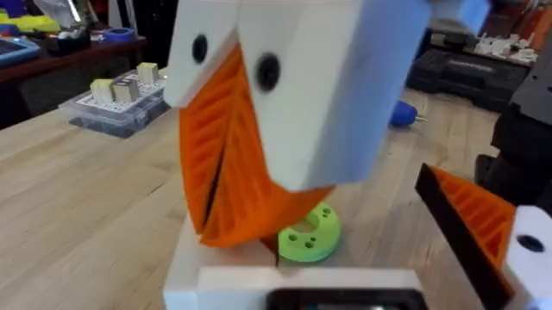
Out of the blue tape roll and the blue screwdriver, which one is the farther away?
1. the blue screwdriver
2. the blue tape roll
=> 2. the blue tape roll
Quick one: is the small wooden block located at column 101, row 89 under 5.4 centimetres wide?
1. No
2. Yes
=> 2. Yes
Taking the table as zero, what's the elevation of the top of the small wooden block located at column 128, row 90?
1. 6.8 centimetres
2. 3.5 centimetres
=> 1. 6.8 centimetres
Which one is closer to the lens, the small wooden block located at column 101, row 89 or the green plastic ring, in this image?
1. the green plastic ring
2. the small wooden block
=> 1. the green plastic ring
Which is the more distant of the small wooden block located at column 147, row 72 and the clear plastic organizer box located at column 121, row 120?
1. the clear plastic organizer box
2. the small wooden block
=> 2. the small wooden block
